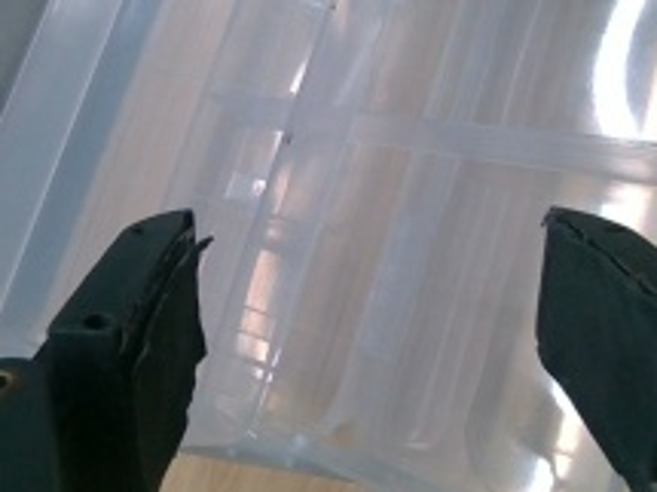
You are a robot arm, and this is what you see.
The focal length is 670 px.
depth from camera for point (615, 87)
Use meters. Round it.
It's roughly 0.32 meters from the lens.
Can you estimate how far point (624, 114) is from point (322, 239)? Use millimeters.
The distance is about 164 millimeters.
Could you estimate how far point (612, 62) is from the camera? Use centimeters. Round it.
Roughly 32 centimeters from the viewpoint.
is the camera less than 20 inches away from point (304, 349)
yep
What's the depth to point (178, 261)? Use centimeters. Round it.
I'd estimate 9 centimeters.
